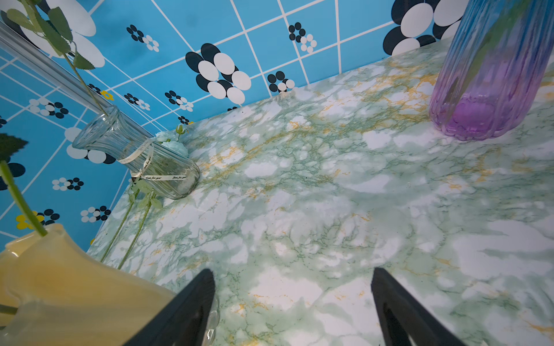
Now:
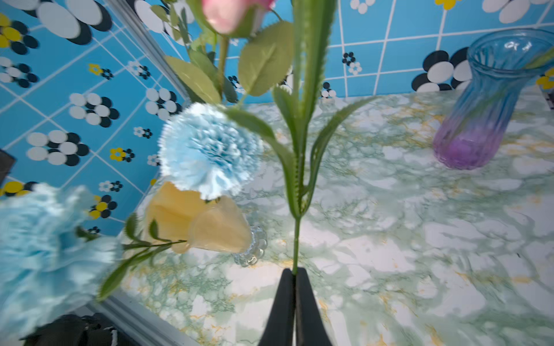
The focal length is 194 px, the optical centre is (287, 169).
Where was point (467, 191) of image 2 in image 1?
[502, 171]
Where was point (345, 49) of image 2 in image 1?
[289, 20]
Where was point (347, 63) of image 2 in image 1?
[297, 39]
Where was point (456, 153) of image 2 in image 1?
[471, 117]
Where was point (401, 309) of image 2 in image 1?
out of view
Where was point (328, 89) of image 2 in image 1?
[284, 80]
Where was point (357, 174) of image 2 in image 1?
[334, 180]
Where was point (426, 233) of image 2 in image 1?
[455, 255]
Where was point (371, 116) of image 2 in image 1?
[340, 99]
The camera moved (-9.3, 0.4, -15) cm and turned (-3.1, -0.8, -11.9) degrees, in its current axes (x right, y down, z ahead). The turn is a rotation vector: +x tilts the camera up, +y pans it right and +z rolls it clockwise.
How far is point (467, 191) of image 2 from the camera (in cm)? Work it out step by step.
Same point in image 1: (502, 171)
Lens distortion: small
Without the rotation = (502, 171) rotated by (3.1, 0.8, 11.9) degrees = (503, 206)
Disparity in x = 503 - 467 = 36 px
Pixels from centre = 503 - 287 = 216 px
Depth = (focal length × move right - pixels from centre × move ahead) / disparity = (194 × (-9.3) - 216 × (-15)) / 36 = (-1804.2 - (-3240)) / 36 = 1435.8 / 36 = 39.9 cm
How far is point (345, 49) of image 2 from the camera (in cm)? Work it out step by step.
Same point in image 1: (289, 20)
Lens distortion: small, but non-square pixels can throw off triangulation
Estimated depth ≈ 55.1 cm
